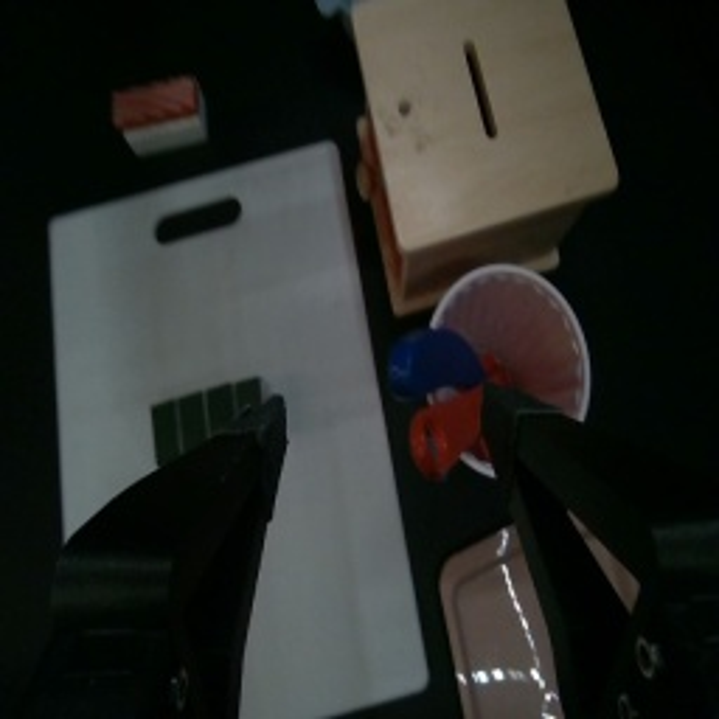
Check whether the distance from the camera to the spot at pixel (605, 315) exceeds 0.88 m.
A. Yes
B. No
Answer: B
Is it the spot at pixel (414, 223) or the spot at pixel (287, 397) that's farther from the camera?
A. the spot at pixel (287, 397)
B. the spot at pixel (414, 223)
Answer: A
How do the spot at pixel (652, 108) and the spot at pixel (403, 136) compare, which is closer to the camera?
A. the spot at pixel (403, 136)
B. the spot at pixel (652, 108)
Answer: A
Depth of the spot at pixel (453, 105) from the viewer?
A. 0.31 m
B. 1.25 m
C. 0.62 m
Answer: A
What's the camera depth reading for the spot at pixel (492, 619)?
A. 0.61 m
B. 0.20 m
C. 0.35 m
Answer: C
